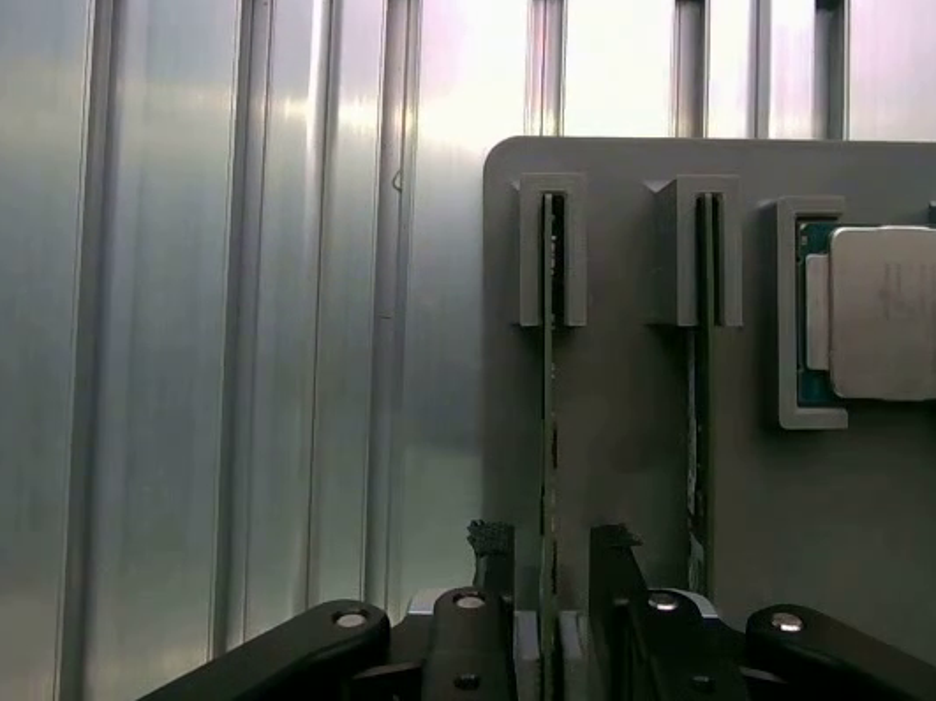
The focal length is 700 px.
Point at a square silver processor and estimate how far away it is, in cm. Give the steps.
Pixel: (905, 286)
Edge pixels: (905, 228), (905, 400)
Size in pixels = 400 - 228 = 172 px
Physical size ~ 4.3 cm
Depth = focal length * physical size / size in pixels = 700 * 4.3 / 172 = 17.5 cm
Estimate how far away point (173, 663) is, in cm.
18.2
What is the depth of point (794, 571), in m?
0.180
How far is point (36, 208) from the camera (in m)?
0.184
